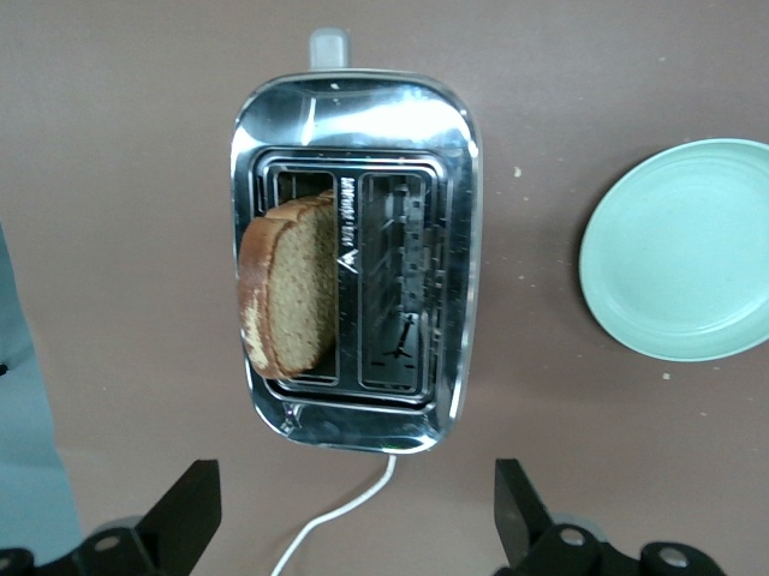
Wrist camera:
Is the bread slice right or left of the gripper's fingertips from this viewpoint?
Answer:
left
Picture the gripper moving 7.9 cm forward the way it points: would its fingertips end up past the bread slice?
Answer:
No.
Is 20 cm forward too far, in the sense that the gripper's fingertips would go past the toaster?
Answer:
Yes.
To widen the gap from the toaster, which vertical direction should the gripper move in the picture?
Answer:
down
